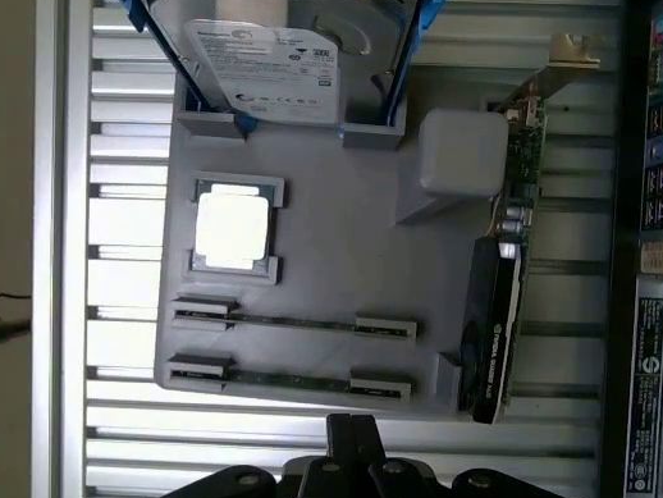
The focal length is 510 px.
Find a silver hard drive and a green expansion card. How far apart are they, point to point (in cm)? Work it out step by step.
Silver hard drive: at (288, 50), depth ≈ 20.8 cm
Green expansion card: at (502, 282), depth ≈ 23.6 cm
Difference in the image plane ≈ 13.8 cm
Depth difference = 23.6 - 20.8 = 2.8 cm
Straight-line distance = √(difference in the image plane² + depth difference²) = √(13.8² + 2.8²) = 14.1 cm
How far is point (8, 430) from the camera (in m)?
1.248
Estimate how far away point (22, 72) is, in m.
1.207
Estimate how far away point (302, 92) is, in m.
0.253
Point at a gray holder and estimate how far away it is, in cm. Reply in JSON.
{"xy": [325, 269], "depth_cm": 31.2}
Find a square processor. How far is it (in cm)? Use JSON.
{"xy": [232, 224], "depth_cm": 30.0}
